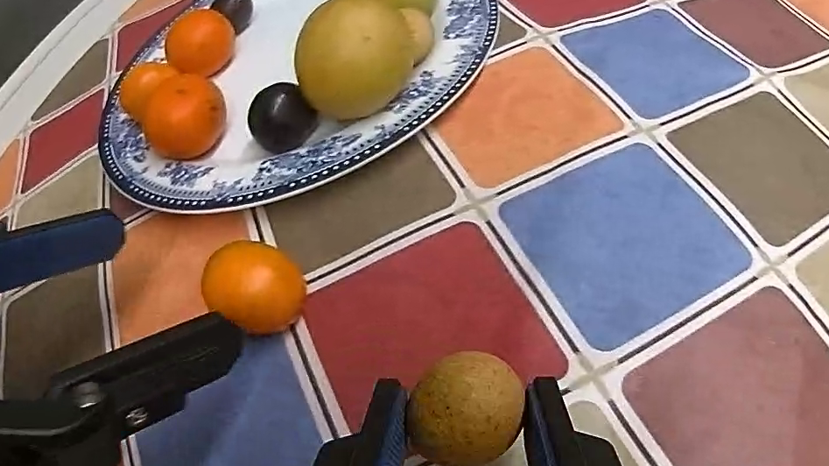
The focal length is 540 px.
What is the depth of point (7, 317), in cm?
19.6
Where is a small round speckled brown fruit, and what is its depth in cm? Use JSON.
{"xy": [467, 409], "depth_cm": 11.1}
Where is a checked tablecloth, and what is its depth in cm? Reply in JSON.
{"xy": [633, 216], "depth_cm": 18.5}
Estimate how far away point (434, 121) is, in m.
0.222
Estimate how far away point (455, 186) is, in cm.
20.2
